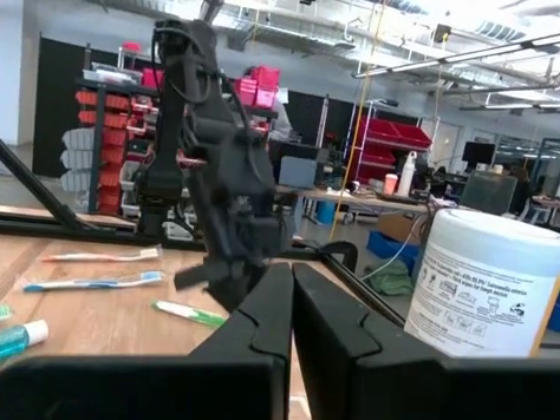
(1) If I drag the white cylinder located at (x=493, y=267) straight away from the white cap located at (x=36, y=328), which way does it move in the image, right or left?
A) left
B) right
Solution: B
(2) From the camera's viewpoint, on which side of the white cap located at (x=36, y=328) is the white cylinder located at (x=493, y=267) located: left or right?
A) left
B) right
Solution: B
